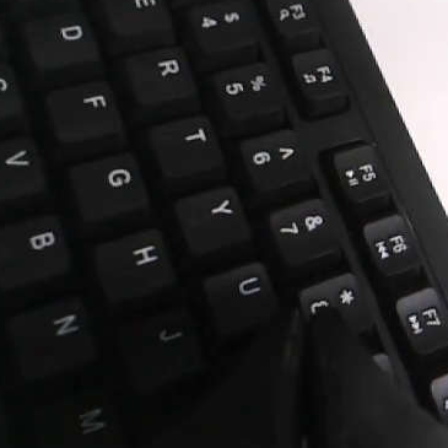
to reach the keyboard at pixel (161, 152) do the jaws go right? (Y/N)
N
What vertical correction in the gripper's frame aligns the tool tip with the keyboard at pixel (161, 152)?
up: 3.8 cm
